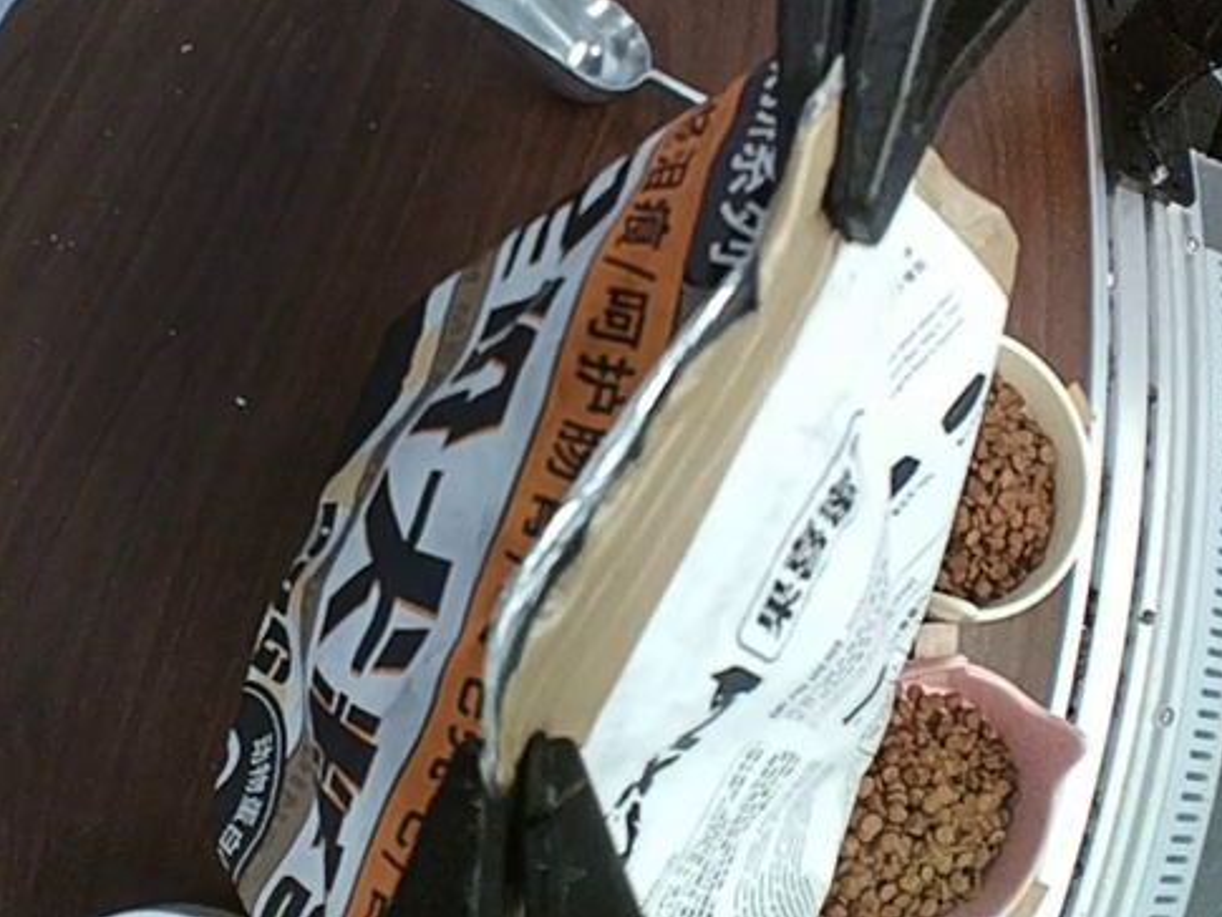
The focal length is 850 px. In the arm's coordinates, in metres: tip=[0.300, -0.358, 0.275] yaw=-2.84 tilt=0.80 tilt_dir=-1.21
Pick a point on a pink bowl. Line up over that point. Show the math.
Pink bowl: at (1044, 744)
Where the gripper would land: (551, 695)
Offset right in the image ~ 0.199 m
Offset up in the image ~ -0.036 m
Image right, in the arm's axes = (cos(yaw), sin(yaw)) = (cos(-2.84), sin(-2.84)) = (-0.955, -0.297)
Image up, in the arm's axes = (-sin(yaw), cos(yaw)) = (0.297, -0.955)
Move = offset right * image right + offset up * image up = 0.199 * (-0.955, -0.297) + (-0.036) * (0.297, -0.955) = (-0.201, -0.025) m
Target = tip + move = (0.300, -0.358) + (-0.201, -0.025) = (0.099, -0.383) m
Distance to move = sqrt((-0.201)**2 + (-0.025)**2) = 0.203 m
Lined up before the move (within 0.02 m)? 0.203 >= 0.02, so no
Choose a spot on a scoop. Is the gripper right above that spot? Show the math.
Scoop: at (585, 44)
Where the gripper would land: (551, 695)
Offset right in the image ~ 0.023 m
Offset up in the image ~ 0.304 m
Image right, in the arm's axes = (cos(yaw), sin(yaw)) = (cos(-2.84), sin(-2.84)) = (-0.955, -0.297)
Image up, in the arm's axes = (-sin(yaw), cos(yaw)) = (0.297, -0.955)
Move = offset right * image right + offset up * image up = 0.023 * (-0.955, -0.297) + 0.304 * (0.297, -0.955) = (0.068, -0.297) m
Target = tip + move = (0.300, -0.358) + (0.068, -0.297) = (0.368, -0.655) m
Distance to move = sqrt(0.068**2 + (-0.297)**2) = 0.305 m
Lined up (within 0.02 m)? 0.305 >= 0.02, so no
